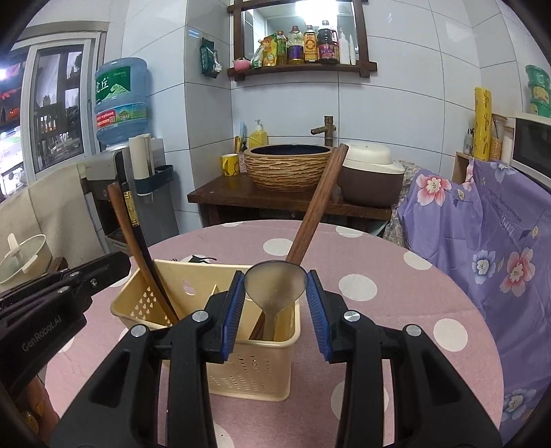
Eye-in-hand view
1. Give me the direct distance from the woven basin @ (289, 169) to the grey spoon @ (275, 286). (Unit: cm)
62.5
2. Distance, the long wooden handle @ (317, 210) to the beige perforated utensil holder @ (248, 369) (cm)?
12.9
3. The long wooden handle @ (317, 210) and pixel (304, 82): which is further from the camera?
pixel (304, 82)
4. So is the woven basin @ (289, 169) further from the camera than 100 centimeters, would you say? Answer yes or no.
no
5. Is the rice cooker @ (372, 179) at a shallower depth than the beige perforated utensil holder @ (248, 369)? Answer yes or no.
no
6. What depth does the camera see the grey spoon @ (275, 286) at (cm)?
12.0
7. Now determine: pixel (171, 108) or pixel (242, 225), which is farther from the camera?
pixel (171, 108)
8. Pixel (440, 331) or pixel (299, 114), which one's closer?
pixel (440, 331)
